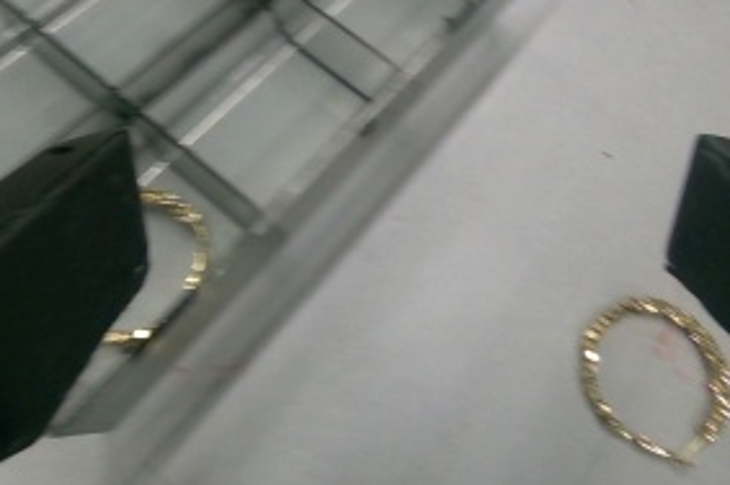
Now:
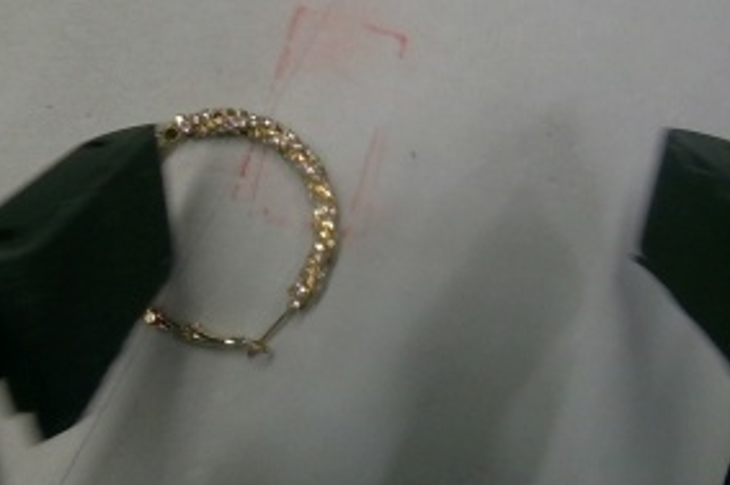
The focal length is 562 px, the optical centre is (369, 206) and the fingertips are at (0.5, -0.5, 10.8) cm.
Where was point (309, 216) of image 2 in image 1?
[705, 379]
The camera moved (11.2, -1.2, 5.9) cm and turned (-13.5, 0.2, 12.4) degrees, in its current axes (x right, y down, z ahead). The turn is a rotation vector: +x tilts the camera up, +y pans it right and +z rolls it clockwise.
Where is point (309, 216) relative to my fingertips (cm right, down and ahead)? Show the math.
In image 1: (705, 379)
Lens distortion: small
Without the rotation = (705, 379) rotated by (13.5, -0.2, -12.4) degrees = (707, 170)
Disparity in x = 707 - 309 = 398 px
Pixels from centre = 707 - 369 = 338 px
Depth = (focal length * move right - pixels from centre * move ahead) / disparity = (562 * 11.2 - 338 * 5.9) / 398 = (6294.4 - 1994.2) / 398 = 4300.2 / 398 = 10.8 cm
Right of the camera = (x - centre x) * depth / focal length = (309 - 369) * 10.8 / 562 = -1.2 cm
Down from the camera = (y - centre y) * depth / focal length = (216 - 206) * 10.8 / 562 = 0.2 cm
Offset = (right, down, depth) - fingertips = (-1.2, 0.2, 10.8) - (0.5, -0.5, 10.8) = (-1.7, 0.7, 0.0) cm
Between the fingers? yes
